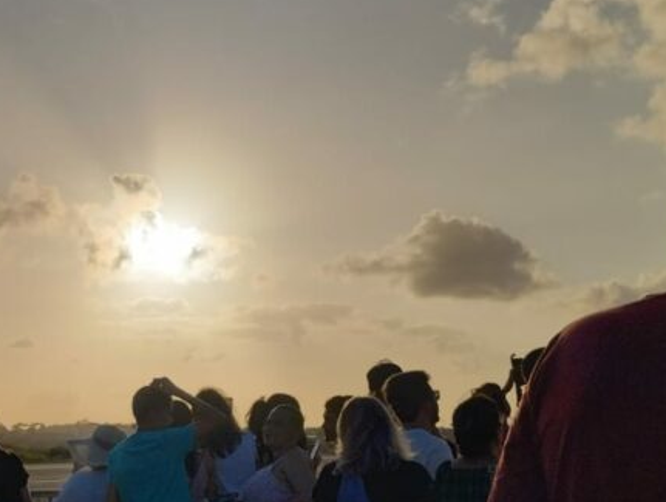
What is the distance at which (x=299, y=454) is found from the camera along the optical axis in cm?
855

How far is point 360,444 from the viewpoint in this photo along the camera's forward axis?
23.0 ft

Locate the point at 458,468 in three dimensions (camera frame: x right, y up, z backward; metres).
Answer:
(0.62, -1.10, -6.93)

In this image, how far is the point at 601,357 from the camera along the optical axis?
231 centimetres

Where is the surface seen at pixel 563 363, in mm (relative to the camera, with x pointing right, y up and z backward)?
(386, -193, -2372)

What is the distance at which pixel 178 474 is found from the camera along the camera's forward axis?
8356 millimetres

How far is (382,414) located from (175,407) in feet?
9.07

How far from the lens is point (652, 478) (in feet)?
7.30

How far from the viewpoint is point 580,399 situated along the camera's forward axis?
7.57 ft

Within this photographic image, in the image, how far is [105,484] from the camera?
28.6ft

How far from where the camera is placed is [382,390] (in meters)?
9.14

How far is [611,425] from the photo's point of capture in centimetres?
226

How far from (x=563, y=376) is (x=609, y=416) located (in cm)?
12

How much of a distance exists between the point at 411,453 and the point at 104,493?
7.85 ft

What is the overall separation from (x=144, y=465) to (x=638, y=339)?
635 cm

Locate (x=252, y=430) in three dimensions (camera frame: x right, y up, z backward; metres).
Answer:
(-0.60, -1.34, -10.06)
